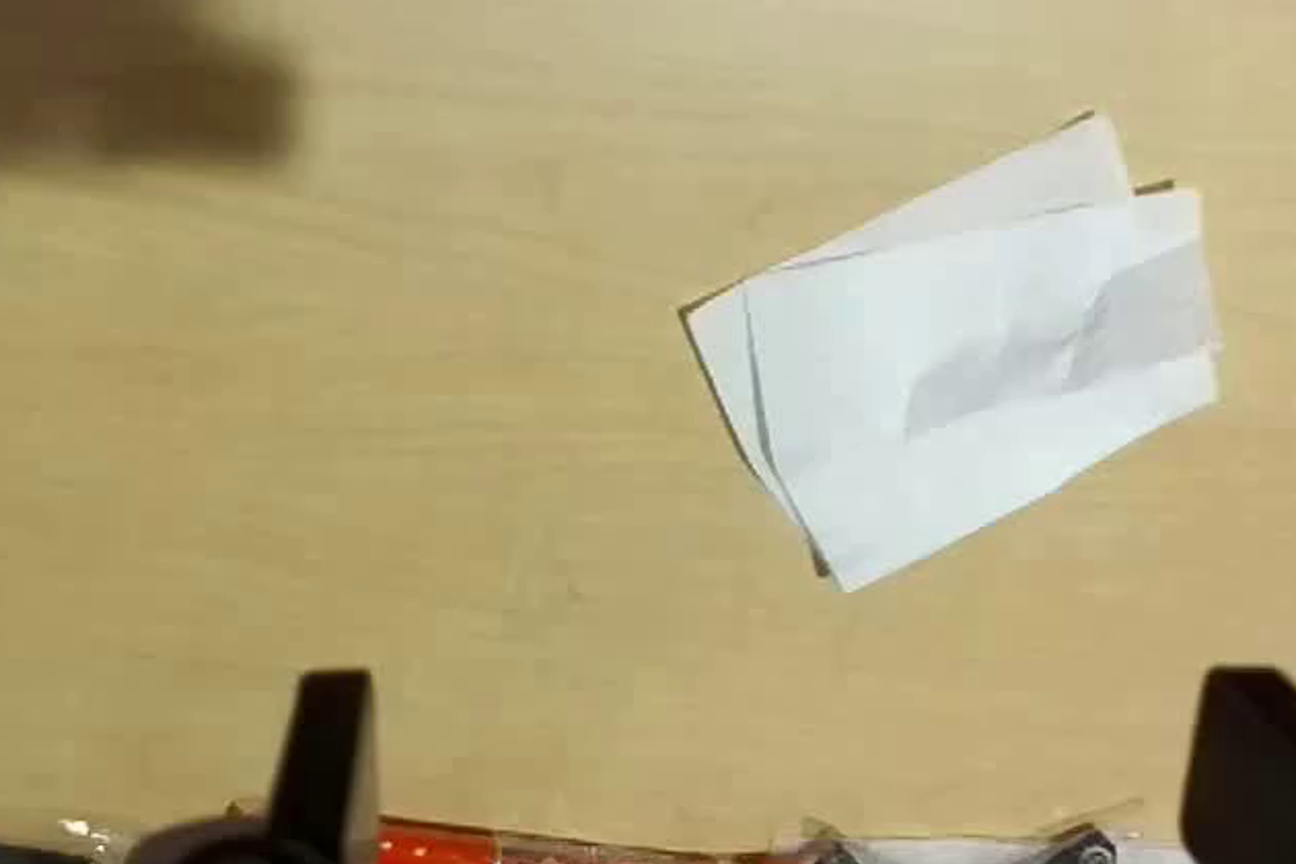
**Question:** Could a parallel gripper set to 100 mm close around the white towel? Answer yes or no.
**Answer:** no

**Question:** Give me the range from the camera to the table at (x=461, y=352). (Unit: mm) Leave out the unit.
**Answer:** 511

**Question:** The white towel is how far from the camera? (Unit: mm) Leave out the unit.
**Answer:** 531

